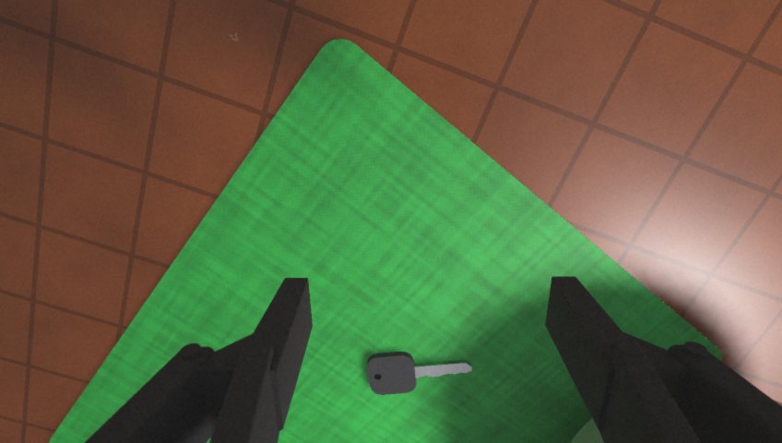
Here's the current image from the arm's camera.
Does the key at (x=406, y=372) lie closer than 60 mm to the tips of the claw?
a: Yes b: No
b
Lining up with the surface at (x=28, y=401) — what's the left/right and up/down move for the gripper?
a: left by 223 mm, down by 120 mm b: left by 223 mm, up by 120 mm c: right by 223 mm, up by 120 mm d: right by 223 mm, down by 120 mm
a
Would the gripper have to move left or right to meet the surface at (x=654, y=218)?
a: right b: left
a
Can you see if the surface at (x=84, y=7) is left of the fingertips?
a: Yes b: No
a
